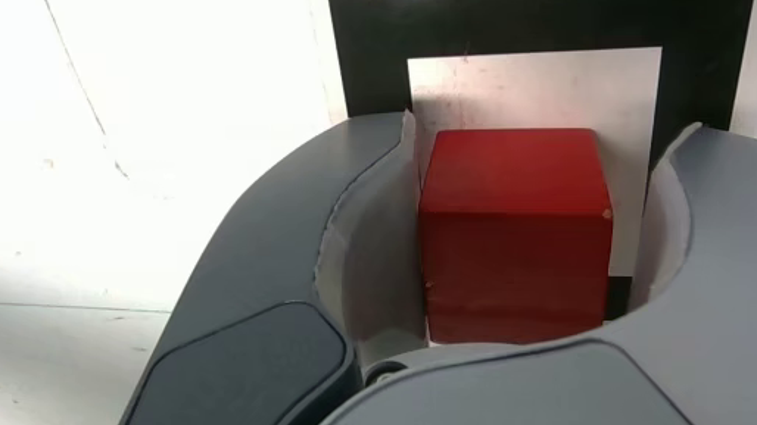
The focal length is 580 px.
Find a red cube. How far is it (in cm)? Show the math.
Location: (516, 234)
Edge pixels: (419, 237), (611, 235)
Size in pixels = √((611 - 419)² + (237 - 235)²) = 192 px
Physical size ≈ 3.9 cm
Depth = focal length × physical size / size in pixels = 580 × 3.9 / 192 = 11.8 cm
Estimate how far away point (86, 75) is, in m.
0.164
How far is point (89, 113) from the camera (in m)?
0.171
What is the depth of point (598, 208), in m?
0.115
